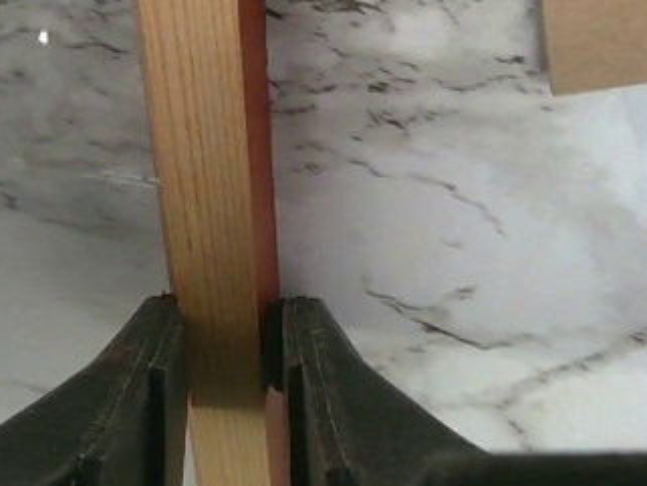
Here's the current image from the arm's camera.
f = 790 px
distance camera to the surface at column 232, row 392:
14.1 cm.
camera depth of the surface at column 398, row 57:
12.6 cm.
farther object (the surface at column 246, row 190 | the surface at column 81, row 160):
The surface at column 81, row 160.
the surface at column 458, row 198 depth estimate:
13.8 cm.
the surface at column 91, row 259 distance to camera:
15.6 cm.
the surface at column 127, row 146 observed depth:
14.1 cm.
